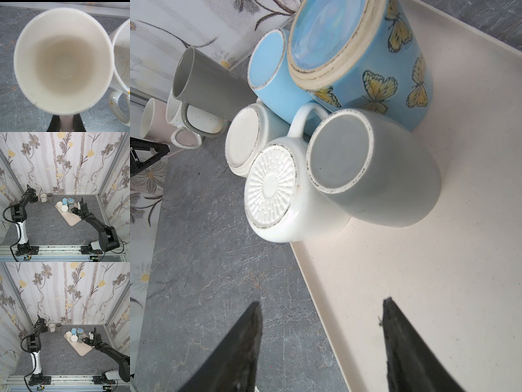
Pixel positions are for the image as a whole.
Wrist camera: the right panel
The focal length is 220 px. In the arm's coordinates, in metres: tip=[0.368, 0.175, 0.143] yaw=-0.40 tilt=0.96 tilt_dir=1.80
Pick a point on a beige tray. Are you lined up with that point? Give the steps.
Beige tray: pixel (492, 237)
Spot straight below the gripper: (415, 286)
Gap right in the image ≈ 0.057 m
Gap up in the image ≈ 0.036 m
Image right, in the arm's axes = (cos(yaw), sin(yaw)) = (cos(-0.40), sin(-0.40)) = (0.921, -0.389)
Image up, in the arm's axes = (-sin(yaw), cos(yaw)) = (0.389, 0.921)
Move = gap right × image right + gap up × image up = 0.057 × (0.921, -0.389) + 0.036 × (0.389, 0.921) = (0.067, 0.011) m
Target = tip + move = (0.368, 0.175) + (0.067, 0.011) = (0.435, 0.186) m
Distance to move = √(0.067² + 0.011²) = 0.068 m
Lined up (within 0.02 m)? 0.068 ≥ 0.02, so no
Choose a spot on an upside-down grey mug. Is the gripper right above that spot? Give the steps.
Upside-down grey mug: pixel (372, 169)
Spot straight below the gripper: (415, 286)
Gap right in the image ≈ 0.014 m, after correcting for the viewing angle (in raw pixels, the point is left of the landing spot)
Gap up in the image ≈ 0.067 m
Image right, in the arm's axes = (cos(yaw), sin(yaw)) = (cos(-0.40), sin(-0.40)) = (0.921, -0.389)
Image up, in the arm's axes = (-sin(yaw), cos(yaw)) = (0.389, 0.921)
Move = gap right × image right + gap up × image up = 0.014 × (0.921, -0.389) + 0.067 × (0.389, 0.921) = (0.039, 0.056) m
Target = tip + move = (0.368, 0.175) + (0.039, 0.056) = (0.407, 0.231) m
Distance to move = √(0.039² + 0.056²) = 0.068 m
Lined up (within 0.02 m)? 0.068 ≥ 0.02, so no
